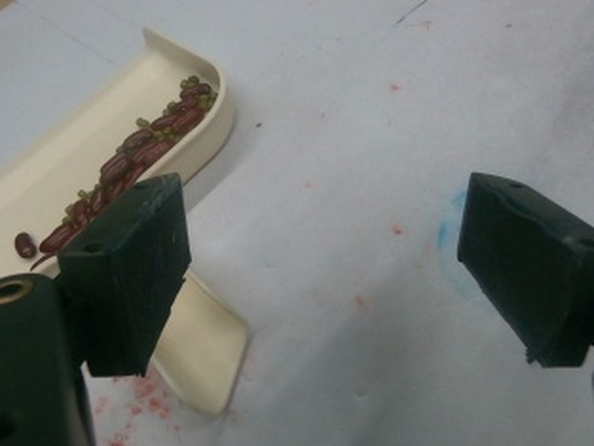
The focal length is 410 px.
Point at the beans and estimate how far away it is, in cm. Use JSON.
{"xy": [137, 150], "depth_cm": 19.3}
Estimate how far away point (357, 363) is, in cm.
13.1
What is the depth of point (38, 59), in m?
0.268
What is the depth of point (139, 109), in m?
0.216
